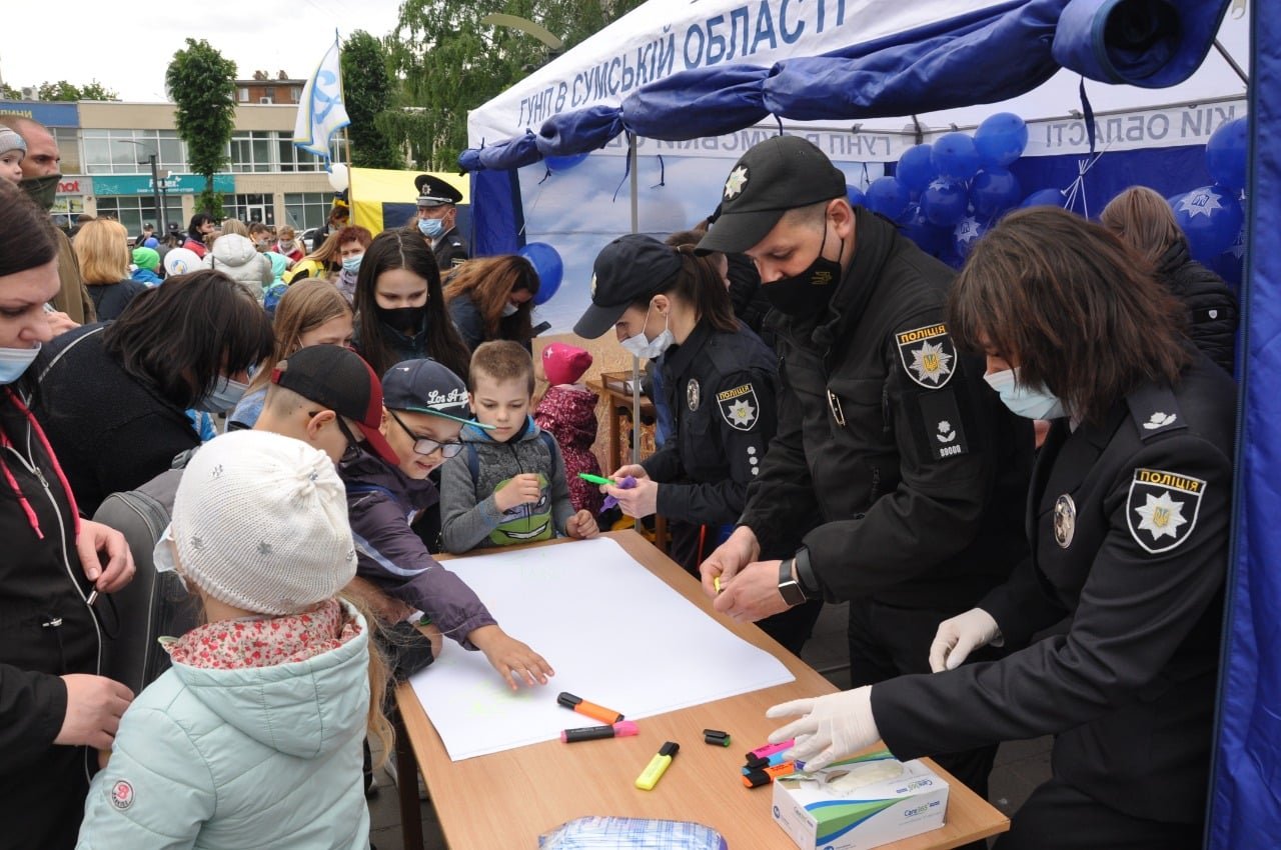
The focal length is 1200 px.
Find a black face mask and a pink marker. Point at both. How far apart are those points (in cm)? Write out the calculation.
Black face mask: pixel (808, 286), depth ≈ 199.4 cm
Pink marker: pixel (599, 732), depth ≈ 182.2 cm
Gap in the image plane ≈ 77.7 cm
Depth gap = 199.4 − 182.2 = 17.2 cm
Straight-line distance = √(gap in the image plane² + depth gap²) = √(77.7² + 17.2²) = 79.6 cm
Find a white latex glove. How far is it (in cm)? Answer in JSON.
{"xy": [827, 726], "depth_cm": 161.0}
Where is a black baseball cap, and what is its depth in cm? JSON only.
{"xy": [770, 191], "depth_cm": 193.7}
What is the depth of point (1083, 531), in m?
1.570
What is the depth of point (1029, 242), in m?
1.577
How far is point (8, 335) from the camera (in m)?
1.633
